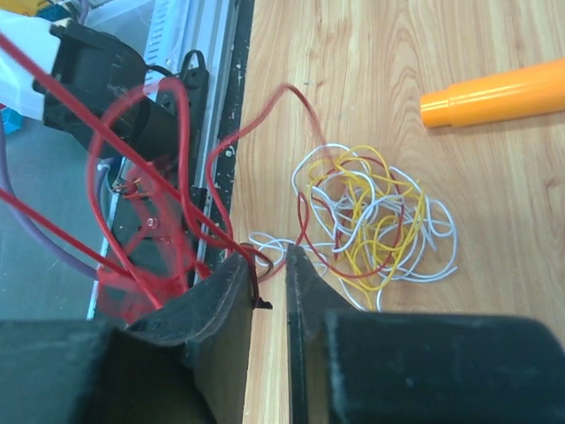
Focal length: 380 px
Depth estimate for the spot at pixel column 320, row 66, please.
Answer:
14.4 inches.
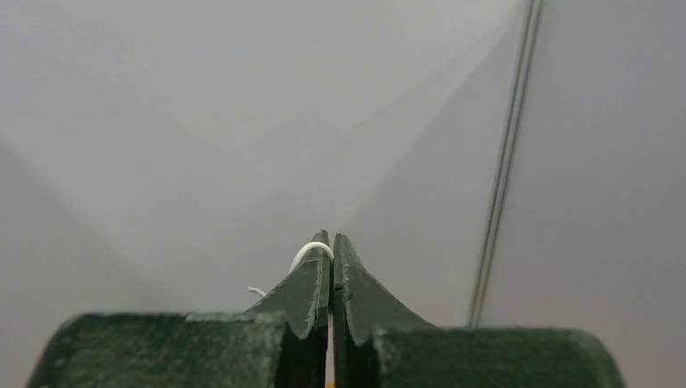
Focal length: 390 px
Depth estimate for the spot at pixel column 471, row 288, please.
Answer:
46.1 inches.
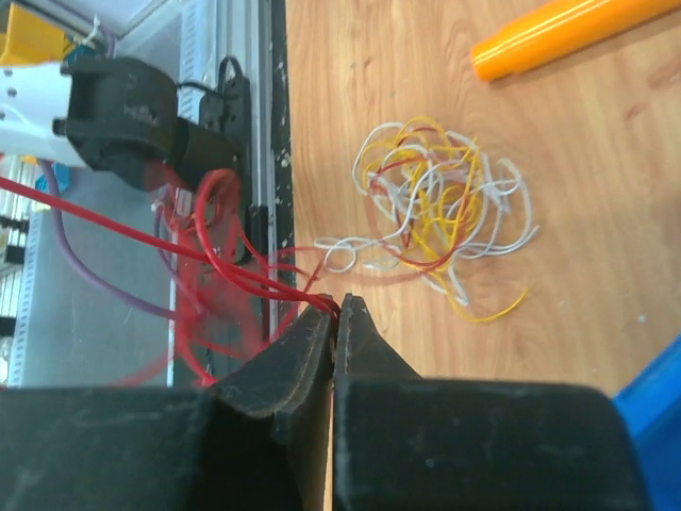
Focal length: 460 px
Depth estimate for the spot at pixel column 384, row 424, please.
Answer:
1.3 inches.
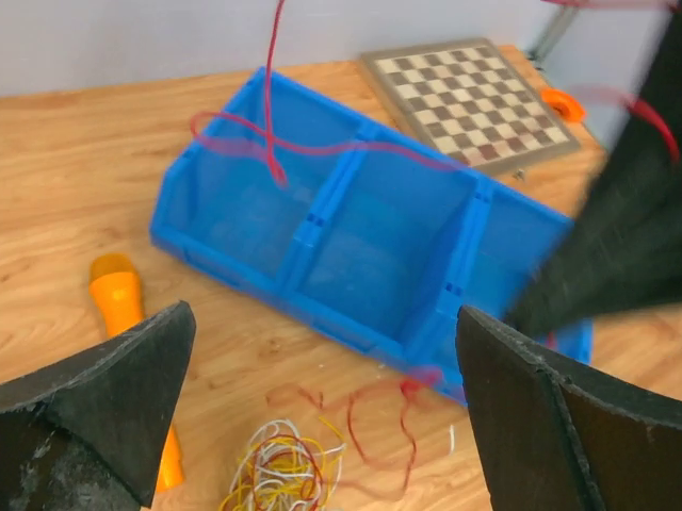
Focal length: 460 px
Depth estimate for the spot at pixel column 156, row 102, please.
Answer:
24.8 inches.
